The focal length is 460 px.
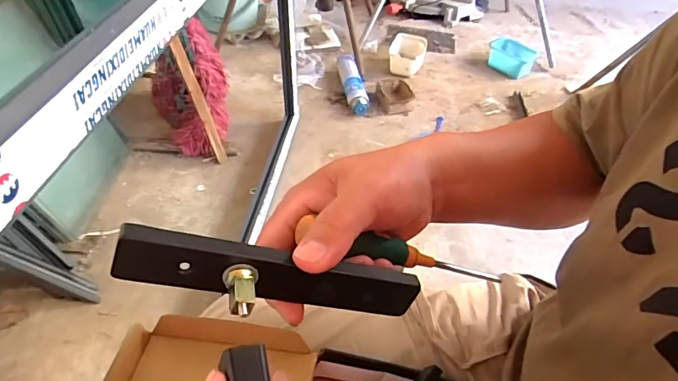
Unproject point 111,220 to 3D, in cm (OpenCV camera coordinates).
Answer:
(-58.4, 7.8, 118.1)

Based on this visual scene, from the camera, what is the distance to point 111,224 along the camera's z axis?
3.864 feet

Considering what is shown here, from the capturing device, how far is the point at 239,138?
1487 millimetres

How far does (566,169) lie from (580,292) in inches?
4.42

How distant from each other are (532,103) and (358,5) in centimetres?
107.6

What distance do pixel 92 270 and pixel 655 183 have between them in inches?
43.17

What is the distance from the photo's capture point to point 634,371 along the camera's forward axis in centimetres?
28.4

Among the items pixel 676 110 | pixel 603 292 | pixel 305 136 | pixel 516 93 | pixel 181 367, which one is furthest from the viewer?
pixel 516 93

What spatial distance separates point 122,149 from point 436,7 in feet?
5.352

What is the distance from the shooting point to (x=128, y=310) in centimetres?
100.5

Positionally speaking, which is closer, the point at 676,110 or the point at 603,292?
the point at 676,110

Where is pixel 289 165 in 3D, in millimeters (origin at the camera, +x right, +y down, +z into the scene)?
(-151, -77, 1402)

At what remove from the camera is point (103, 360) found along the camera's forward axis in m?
0.918

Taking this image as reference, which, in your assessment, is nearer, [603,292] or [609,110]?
[603,292]

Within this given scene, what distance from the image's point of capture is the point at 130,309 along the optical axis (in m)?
1.009

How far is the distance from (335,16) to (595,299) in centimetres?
189.9

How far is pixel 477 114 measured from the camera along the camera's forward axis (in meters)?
1.660

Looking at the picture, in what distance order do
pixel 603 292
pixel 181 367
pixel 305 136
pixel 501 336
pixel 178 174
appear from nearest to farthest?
pixel 603 292 < pixel 181 367 < pixel 501 336 < pixel 178 174 < pixel 305 136

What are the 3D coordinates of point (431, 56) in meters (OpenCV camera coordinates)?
(0.392, -0.563, 1.943)

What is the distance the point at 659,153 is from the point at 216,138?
1180mm

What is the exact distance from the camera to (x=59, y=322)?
976 millimetres

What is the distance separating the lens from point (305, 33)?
1893mm

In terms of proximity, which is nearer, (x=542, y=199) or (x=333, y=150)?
(x=542, y=199)
